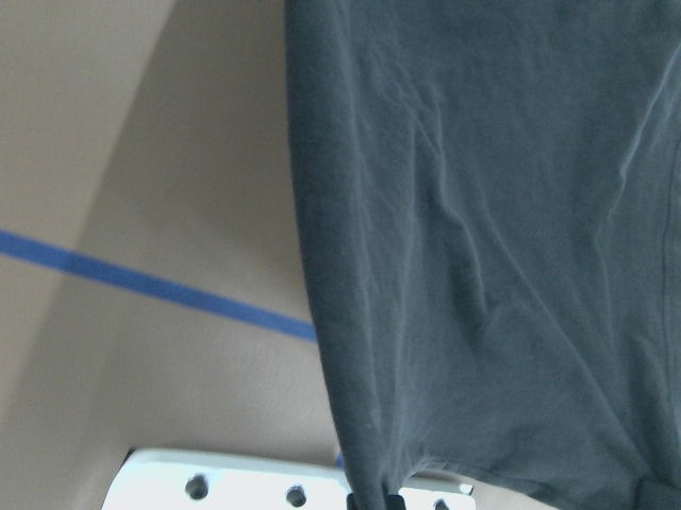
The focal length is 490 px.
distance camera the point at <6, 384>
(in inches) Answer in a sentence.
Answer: In this image, the depth of the point at <6, 384> is roughly 8.6 inches.
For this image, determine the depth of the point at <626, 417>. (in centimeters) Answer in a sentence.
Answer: The range from the camera to the point at <626, 417> is 34.2 centimeters.
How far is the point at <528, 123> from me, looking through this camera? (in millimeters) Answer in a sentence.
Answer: The point at <528, 123> has a depth from the camera of 297 millimeters.
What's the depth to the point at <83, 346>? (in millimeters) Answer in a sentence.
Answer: The camera sees the point at <83, 346> at a depth of 228 millimeters.
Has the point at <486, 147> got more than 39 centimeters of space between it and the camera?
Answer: no
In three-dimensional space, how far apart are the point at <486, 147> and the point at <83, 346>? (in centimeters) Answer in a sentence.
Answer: The estimated distance from the point at <83, 346> to the point at <486, 147> is 23.4 centimeters.
